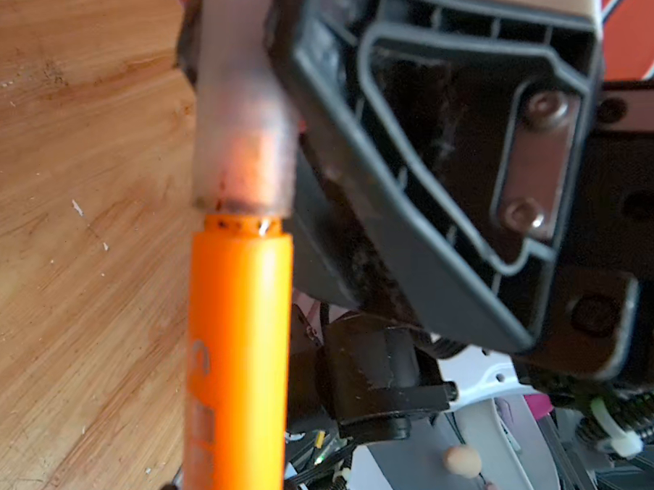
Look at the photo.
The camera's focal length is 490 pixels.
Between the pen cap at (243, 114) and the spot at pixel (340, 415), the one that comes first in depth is the pen cap at (243, 114).
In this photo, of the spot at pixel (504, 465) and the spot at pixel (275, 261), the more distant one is the spot at pixel (504, 465).
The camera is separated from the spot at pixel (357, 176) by 0.079 m.
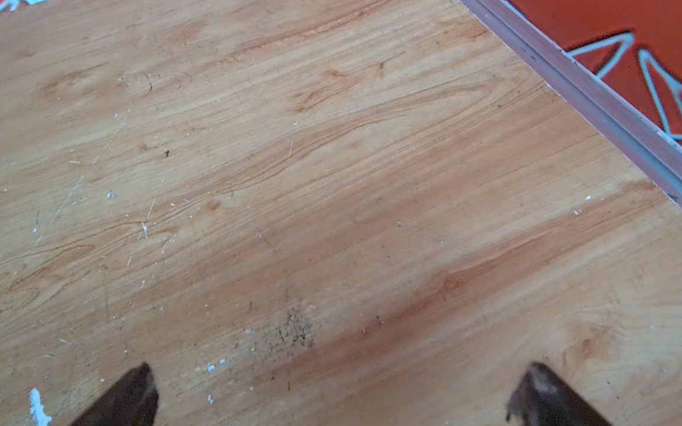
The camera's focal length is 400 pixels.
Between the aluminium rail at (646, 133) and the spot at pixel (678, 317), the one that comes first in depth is the spot at pixel (678, 317).
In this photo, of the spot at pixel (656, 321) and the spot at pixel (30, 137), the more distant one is the spot at pixel (30, 137).
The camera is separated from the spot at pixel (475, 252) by 0.242 m.
